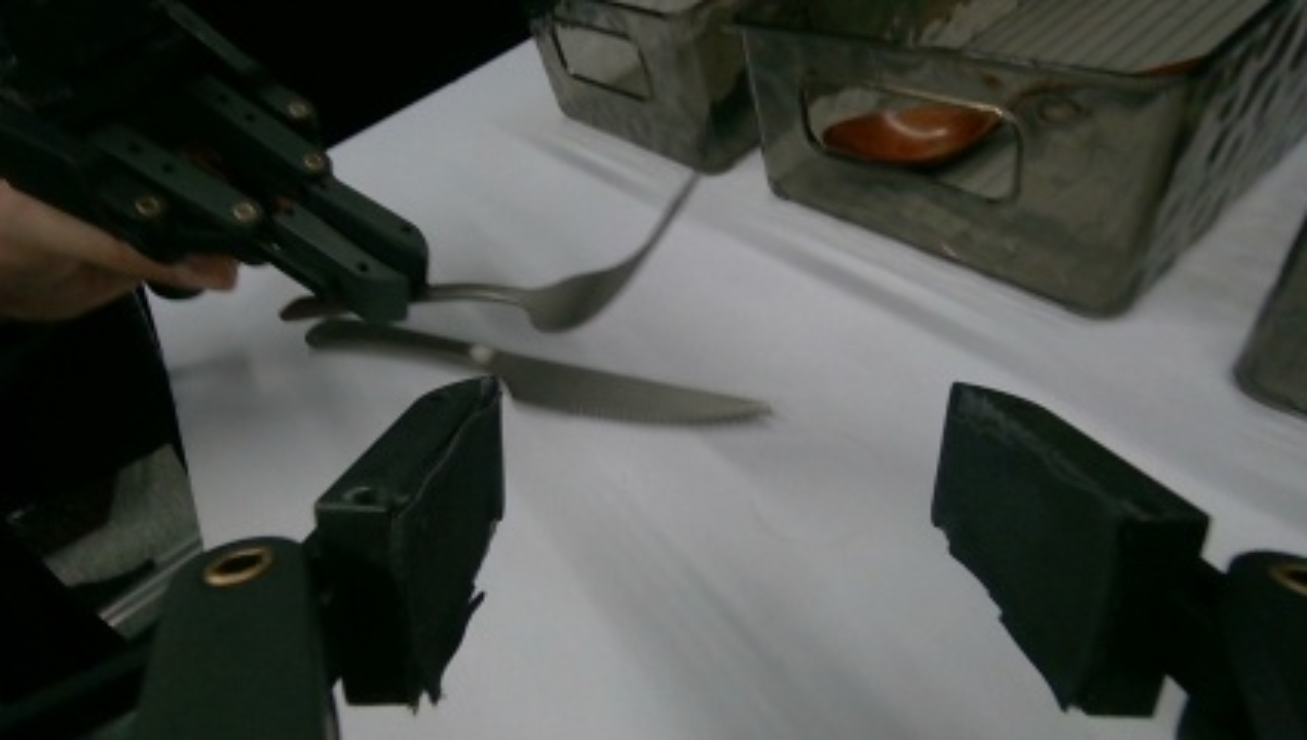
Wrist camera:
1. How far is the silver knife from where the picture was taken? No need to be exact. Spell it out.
twenty-five centimetres
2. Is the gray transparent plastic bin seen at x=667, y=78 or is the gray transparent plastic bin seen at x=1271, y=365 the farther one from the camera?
the gray transparent plastic bin seen at x=667, y=78
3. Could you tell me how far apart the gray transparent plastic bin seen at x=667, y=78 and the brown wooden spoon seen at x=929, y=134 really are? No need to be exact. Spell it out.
eleven centimetres
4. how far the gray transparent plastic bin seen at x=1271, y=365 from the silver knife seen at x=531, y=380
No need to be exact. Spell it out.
twenty-two centimetres
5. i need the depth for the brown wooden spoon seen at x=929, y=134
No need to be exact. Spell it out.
twenty-six centimetres
